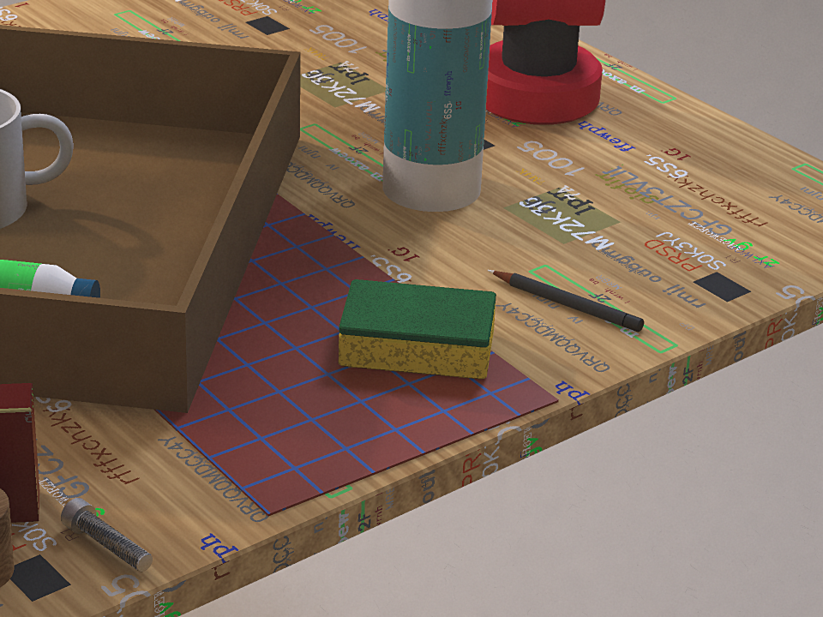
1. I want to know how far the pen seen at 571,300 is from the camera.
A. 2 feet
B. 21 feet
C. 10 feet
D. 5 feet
D. 5 feet
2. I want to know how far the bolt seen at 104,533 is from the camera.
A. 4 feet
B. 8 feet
A. 4 feet
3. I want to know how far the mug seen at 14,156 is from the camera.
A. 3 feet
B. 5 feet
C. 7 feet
B. 5 feet
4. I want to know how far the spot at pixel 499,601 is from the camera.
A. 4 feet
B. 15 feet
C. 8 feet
C. 8 feet
